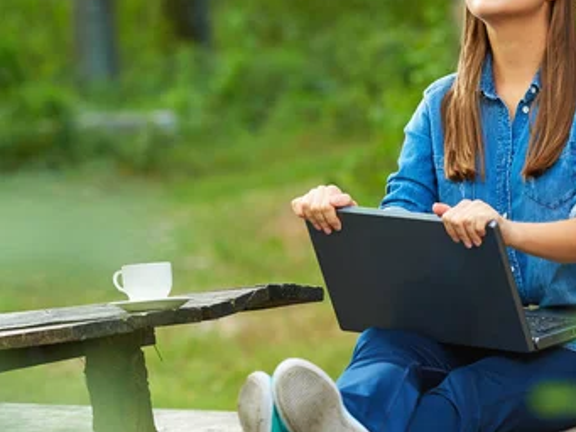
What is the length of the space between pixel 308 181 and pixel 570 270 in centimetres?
1745

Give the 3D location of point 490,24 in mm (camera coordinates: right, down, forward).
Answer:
(483, -457, 6198)

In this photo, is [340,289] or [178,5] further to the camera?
[178,5]

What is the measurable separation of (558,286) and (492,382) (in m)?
0.42

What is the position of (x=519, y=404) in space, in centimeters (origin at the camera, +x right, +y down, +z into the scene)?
(51, 41, 568)

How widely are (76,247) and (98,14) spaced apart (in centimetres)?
2941

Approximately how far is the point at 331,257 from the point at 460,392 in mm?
478

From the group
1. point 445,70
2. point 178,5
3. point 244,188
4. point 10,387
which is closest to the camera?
point 10,387

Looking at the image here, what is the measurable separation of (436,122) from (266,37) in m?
35.0

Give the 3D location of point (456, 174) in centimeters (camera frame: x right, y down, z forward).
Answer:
(40, -10, 617)

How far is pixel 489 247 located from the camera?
16.8 feet

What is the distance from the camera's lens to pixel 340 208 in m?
5.59

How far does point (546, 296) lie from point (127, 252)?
11.2m

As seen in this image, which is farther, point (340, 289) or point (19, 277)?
point (19, 277)

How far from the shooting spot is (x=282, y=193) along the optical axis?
22.5 m

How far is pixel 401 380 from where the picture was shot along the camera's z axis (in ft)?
17.7

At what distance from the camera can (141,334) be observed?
250 inches

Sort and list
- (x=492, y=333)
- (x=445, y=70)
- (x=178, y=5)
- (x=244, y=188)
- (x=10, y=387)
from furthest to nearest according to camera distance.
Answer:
(x=178, y=5) → (x=244, y=188) → (x=445, y=70) → (x=10, y=387) → (x=492, y=333)

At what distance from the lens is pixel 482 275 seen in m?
5.28

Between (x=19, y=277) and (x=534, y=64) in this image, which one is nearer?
(x=534, y=64)

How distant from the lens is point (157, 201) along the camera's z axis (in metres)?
23.8

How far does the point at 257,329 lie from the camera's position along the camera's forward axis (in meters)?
15.2

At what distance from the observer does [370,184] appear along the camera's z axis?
18.9 m
